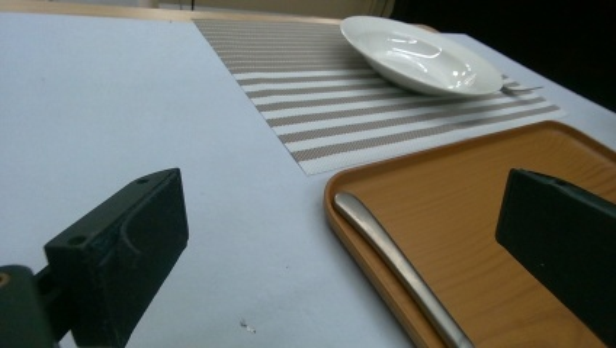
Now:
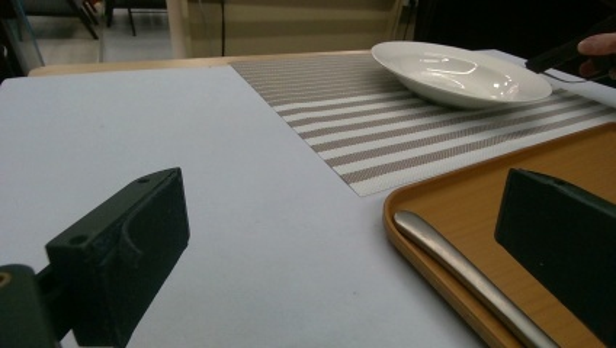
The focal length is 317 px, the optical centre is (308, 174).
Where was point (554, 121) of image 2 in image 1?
[501, 114]
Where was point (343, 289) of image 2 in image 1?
[277, 262]
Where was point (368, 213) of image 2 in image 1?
[311, 192]
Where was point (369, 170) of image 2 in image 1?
[320, 149]
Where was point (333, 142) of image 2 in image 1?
[289, 118]
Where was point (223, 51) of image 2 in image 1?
[192, 1]
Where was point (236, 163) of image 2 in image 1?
[187, 131]
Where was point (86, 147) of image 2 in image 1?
[22, 101]
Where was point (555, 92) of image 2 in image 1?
[507, 86]
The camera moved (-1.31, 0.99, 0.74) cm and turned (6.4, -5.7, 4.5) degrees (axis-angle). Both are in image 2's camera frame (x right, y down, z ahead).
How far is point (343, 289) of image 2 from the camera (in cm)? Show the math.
Same point in image 1: (277, 262)
Lens distortion: small
Corrected for the turn = (277, 262) rotated by (-6.4, 5.7, -4.5) degrees = (317, 302)
Shift in x = 317 − 343 = -26 px
Pixels from centre = 317 − 308 = 9 px
Depth = (focal length × move right − pixels from centre × move ahead) / shift = (317 × (-1.31) − 9 × 0.74) / (-26) = (-415.27 − 6.66) / (-26) = -421.93 / (-26) = 16.2 cm
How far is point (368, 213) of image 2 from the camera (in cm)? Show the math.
Same point in image 1: (311, 192)
Lens distortion: small
Corrected for the turn = (311, 192) rotated by (-6.4, 5.7, -4.5) degrees = (346, 227)
Shift in x = 346 − 368 = -22 px
Pixels from centre = 346 − 308 = 38 px
Depth = (focal length × move right − pixels from centre × move ahead) / shift = (317 × (-1.31) − 38 × 0.74) / (-22) = (-415.27 − 28.12) / (-22) = -443.39 / (-22) = 20.2 cm
